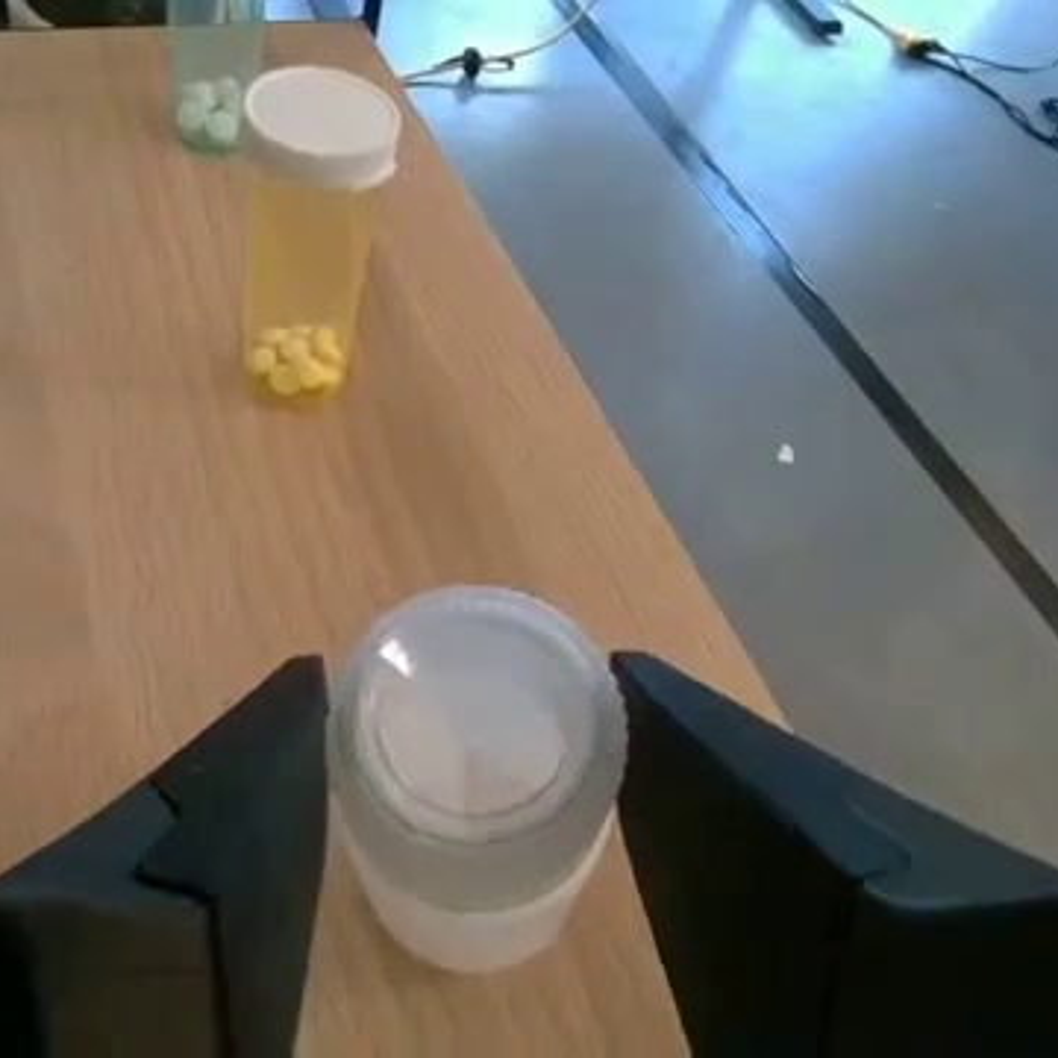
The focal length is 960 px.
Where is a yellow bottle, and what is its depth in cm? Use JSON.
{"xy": [310, 239], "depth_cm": 16.9}
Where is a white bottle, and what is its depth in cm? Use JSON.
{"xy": [477, 780], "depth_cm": 9.9}
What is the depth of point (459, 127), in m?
2.03
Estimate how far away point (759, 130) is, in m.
2.21
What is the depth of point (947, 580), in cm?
152.5
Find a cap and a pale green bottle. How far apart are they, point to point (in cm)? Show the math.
Cap: at (465, 706), depth ≈ 10.1 cm
Pale green bottle: at (213, 69), depth ≈ 23.7 cm
Offset across the image ≈ 14.4 cm
Depth offset = 23.7 − 10.1 = 13.6 cm
Distance = √(offset across the image² + depth offset²) = √(14.4² + 13.6²) = 19.8 cm
